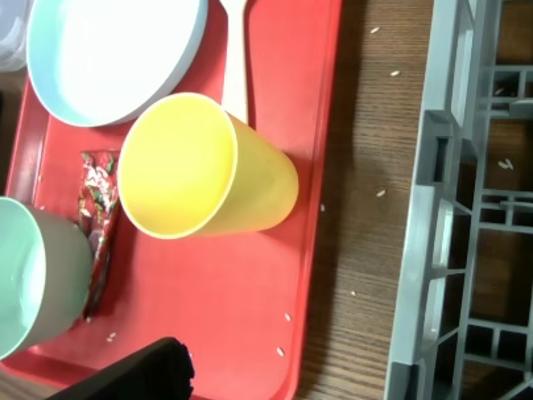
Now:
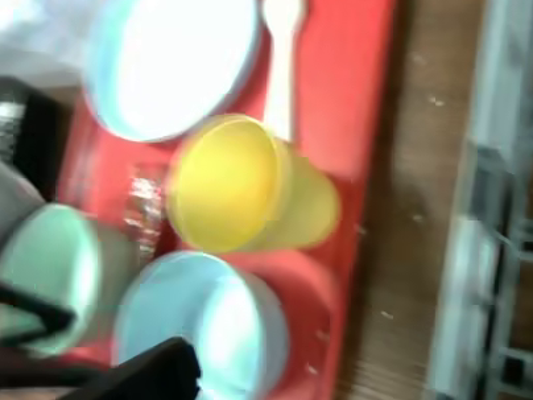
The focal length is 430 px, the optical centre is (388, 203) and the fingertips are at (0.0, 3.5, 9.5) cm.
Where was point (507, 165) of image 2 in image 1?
[463, 132]
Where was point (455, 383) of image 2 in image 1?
[420, 354]
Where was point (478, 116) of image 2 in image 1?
[430, 81]
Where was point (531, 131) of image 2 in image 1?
[486, 99]
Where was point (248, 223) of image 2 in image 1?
[204, 206]
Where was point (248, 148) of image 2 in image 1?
[201, 128]
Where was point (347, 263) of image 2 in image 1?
[310, 243]
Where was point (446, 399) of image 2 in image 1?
[411, 369]
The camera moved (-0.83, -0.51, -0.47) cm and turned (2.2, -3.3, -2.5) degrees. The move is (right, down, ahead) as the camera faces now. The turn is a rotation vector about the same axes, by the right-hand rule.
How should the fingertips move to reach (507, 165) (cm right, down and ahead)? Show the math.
In image 1: (463, 132)
Lens distortion: small
Without the rotation = (463, 132) rotated by (-2.2, 3.3, 2.5) degrees = (491, 152)
Parallax in x = 491 - 507 = -16 px
Pixels from centre = 491 - 388 = 103 px
Depth = (focal length × move right - pixels from centre × move ahead) / parallax = (430 × (-0.83) - 103 × (-0.47)) / (-16) = (-356.9 - (-48.41)) / (-16) = -308.49 / (-16) = 19.3 cm
Right of the camera = (x - centre x) × depth / focal length = (507 - 388) × 19.3 / 430 = 5.3 cm
Down from the camera = (y - centre y) × depth / focal length = (165 - 203) × 19.3 / 430 = -1.7 cm
From the fingertips = (right, down, depth) - fingertips = (5.3, -1.7, 19.3) - (0.0, 3.5, 9.5) = (5.3, -5.2, 9.8) cm
Would the fingertips close on that exact spot? no
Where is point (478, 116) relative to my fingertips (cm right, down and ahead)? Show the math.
In image 1: (430, 81)
Lens distortion: small
Without the rotation = (430, 81) rotated by (-2.2, 3.3, 2.5) degrees = (460, 100)
Parallax in x = 460 - 478 = -18 px
Pixels from centre = 460 - 388 = 72 px
Depth = (focal length × move right - pixels from centre × move ahead) / parallax = (430 × (-0.83) - 72 × (-0.47)) / (-18) = (-356.9 - (-33.84)) / (-18) = -323.06 / (-18) = 17.9 cm
Right of the camera = (x - centre x) × depth / focal length = (478 - 388) × 17.9 / 430 = 3.7 cm
Down from the camera = (y - centre y) × depth / focal length = (116 - 203) × 17.9 / 430 = -3.6 cm
From the fingertips = (right, down, depth) - fingertips = (3.7, -3.6, 17.9) - (0.0, 3.5, 9.5) = (3.7, -7.1, 8.4) cm
Would the fingertips close on that exact spot? no
